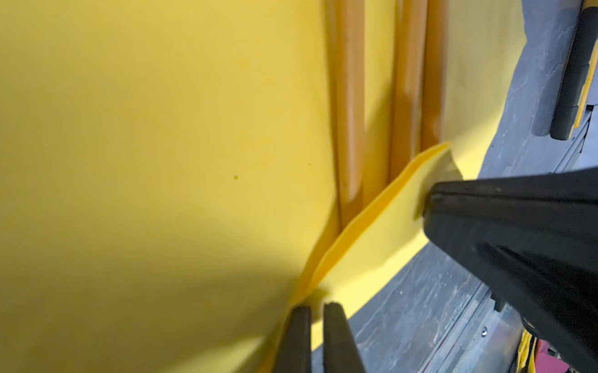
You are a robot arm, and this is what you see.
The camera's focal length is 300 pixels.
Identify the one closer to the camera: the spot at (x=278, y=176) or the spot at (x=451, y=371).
Comparing the spot at (x=278, y=176) and the spot at (x=451, y=371), the smaller distance from the camera belongs to the spot at (x=278, y=176).

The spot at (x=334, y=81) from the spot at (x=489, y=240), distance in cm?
The distance separating the spot at (x=334, y=81) and the spot at (x=489, y=240) is roughly 5.7cm.

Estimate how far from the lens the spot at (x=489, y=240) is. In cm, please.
The depth of the spot at (x=489, y=240) is 8.2cm.

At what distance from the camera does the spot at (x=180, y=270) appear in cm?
Relative to the camera, the spot at (x=180, y=270) sits at a depth of 6.7cm.

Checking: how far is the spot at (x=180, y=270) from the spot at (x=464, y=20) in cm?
distance from the spot at (x=180, y=270) to the spot at (x=464, y=20) is roughly 12.7cm

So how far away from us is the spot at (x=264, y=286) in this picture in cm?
The z-distance from the camera to the spot at (x=264, y=286) is 8.6cm.

